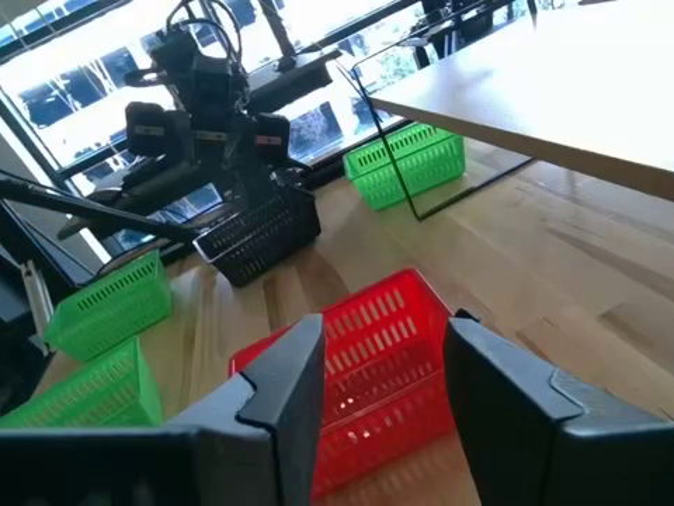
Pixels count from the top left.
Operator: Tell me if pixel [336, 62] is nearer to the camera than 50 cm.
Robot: No
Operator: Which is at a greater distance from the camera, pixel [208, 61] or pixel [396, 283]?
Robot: Pixel [208, 61]
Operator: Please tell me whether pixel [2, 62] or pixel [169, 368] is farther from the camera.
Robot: Pixel [2, 62]
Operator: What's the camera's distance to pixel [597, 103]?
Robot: 22.3 cm
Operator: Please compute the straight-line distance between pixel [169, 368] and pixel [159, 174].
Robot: 77.1 cm
